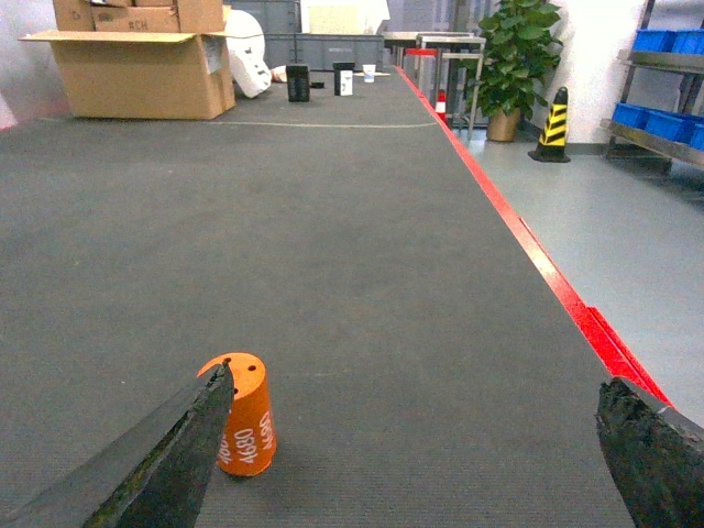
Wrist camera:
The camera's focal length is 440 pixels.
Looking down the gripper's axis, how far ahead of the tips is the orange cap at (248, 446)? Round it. 5 in.
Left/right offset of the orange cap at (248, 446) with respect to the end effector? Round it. Left by 3 in.
